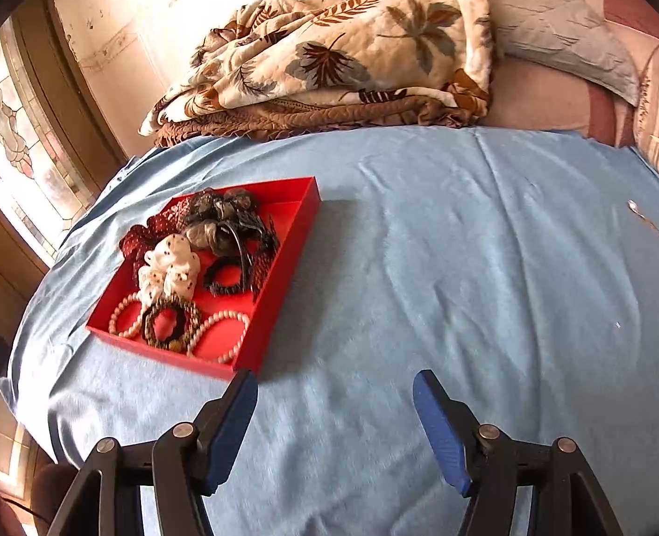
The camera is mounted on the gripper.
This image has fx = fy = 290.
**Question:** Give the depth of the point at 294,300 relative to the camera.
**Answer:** 25.4 cm

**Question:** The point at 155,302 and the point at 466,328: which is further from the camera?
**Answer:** The point at 155,302

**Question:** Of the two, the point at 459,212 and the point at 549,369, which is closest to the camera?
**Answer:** The point at 549,369

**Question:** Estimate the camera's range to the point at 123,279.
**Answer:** 30.5 cm

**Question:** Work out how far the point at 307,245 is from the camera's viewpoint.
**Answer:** 30.1 cm

